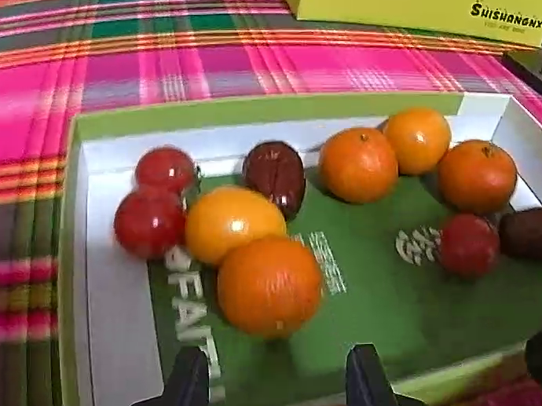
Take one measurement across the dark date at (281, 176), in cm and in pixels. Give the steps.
Physical size ≈ 3.1 cm
Opposite edges: (250, 151), (304, 194)
Size in pixels = √((304 - 250)² + (194 - 151)²) = 69 px
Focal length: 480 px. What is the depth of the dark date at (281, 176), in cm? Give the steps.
Depth = focal length · physical size / size in pixels = 480 · 3.1 / 69 = 21.6 cm
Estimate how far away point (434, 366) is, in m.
0.17
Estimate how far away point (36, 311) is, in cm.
17.3
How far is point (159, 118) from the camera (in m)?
0.21
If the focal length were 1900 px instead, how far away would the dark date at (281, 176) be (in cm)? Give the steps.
Depth = focal length · physical size / size in pixels = 1900 · 3.1 / 69 = 85.4 cm
